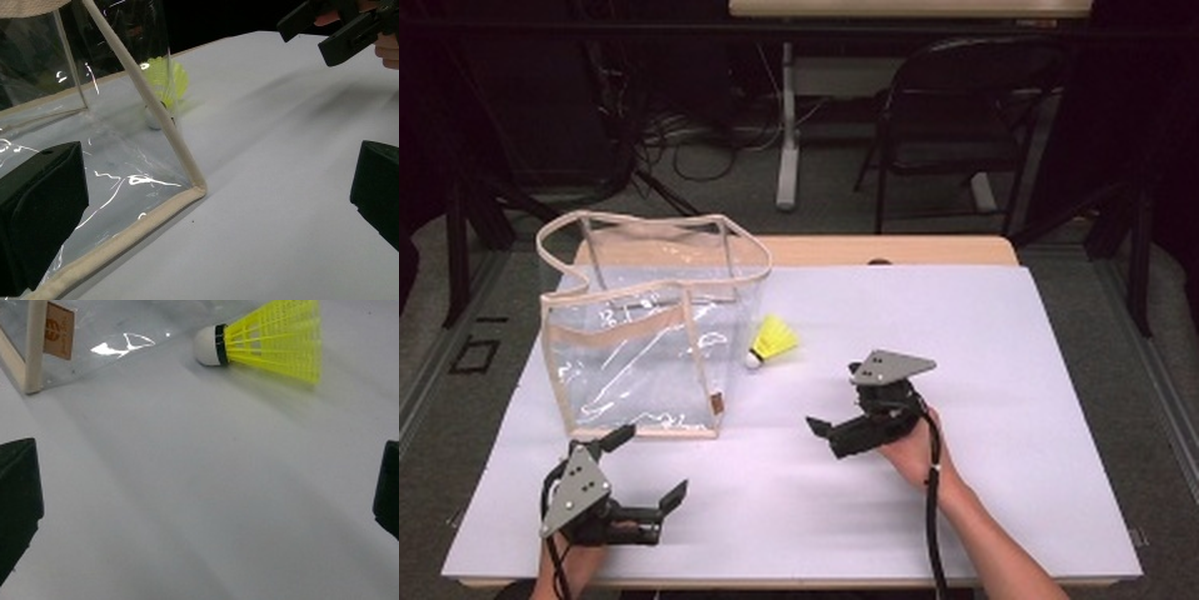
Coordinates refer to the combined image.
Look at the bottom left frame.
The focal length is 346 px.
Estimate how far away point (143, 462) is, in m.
0.187
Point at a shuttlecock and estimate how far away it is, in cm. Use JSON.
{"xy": [269, 338], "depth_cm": 20.9}
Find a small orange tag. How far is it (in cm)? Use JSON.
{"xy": [57, 331], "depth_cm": 20.4}
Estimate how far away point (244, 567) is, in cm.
14.9
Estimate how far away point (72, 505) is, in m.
0.170
